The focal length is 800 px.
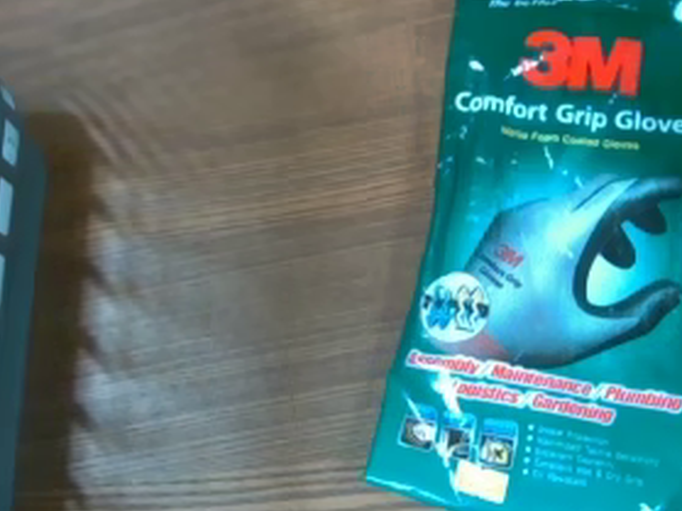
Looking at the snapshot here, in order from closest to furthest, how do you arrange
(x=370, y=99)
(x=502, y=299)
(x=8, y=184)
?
(x=502, y=299), (x=8, y=184), (x=370, y=99)

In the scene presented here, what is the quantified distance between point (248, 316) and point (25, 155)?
14.2 cm

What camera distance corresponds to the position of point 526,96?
1.238 feet

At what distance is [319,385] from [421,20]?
7.83 inches

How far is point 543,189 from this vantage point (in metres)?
0.361

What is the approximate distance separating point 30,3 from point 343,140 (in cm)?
22.3

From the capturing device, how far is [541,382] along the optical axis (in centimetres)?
33.5

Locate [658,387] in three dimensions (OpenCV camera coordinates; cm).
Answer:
(13.3, 5.5, 32.6)

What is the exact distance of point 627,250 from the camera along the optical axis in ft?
1.131

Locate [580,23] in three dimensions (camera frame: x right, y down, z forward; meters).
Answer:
(0.118, -0.114, 0.383)

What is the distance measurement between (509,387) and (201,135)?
0.693ft

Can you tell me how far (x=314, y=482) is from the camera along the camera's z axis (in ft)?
1.189

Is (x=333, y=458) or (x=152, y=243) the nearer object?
(x=333, y=458)

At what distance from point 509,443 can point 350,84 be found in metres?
0.202

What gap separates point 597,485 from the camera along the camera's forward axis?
0.320 metres

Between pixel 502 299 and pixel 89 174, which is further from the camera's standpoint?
pixel 89 174

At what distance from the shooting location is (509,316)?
0.345m

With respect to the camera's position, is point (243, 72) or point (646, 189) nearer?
point (646, 189)

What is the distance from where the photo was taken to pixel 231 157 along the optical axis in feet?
1.382

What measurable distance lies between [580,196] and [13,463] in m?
0.297

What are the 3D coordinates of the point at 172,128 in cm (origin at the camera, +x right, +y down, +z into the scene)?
(-9.1, -6.9, 43.4)

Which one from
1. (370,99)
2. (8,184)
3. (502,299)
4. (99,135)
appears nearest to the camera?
(502,299)

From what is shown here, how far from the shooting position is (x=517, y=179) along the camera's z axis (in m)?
0.365
